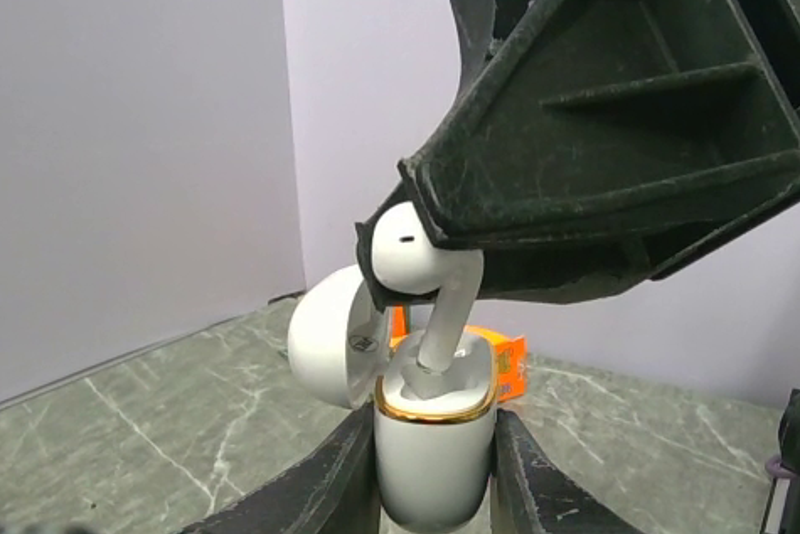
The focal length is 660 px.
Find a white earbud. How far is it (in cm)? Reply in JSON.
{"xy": [411, 267], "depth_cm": 10.3}
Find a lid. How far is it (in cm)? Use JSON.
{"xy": [337, 337], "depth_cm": 11.4}
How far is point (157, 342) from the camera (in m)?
0.846
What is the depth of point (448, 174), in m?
0.097
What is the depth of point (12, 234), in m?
0.682
